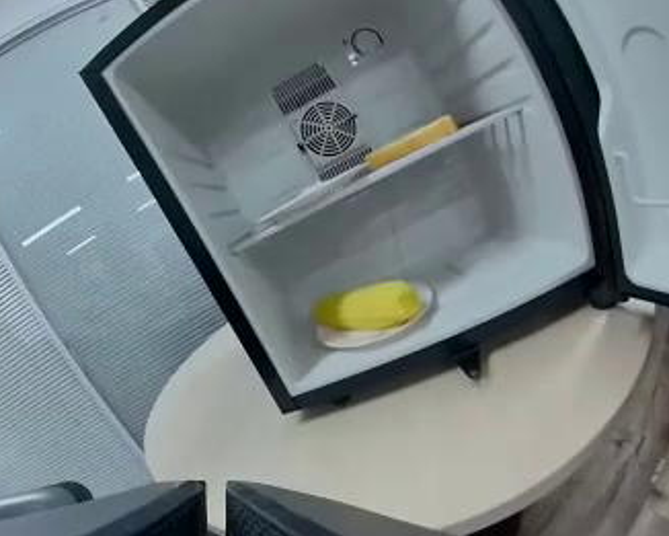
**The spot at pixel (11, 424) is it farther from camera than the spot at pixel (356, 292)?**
Yes.

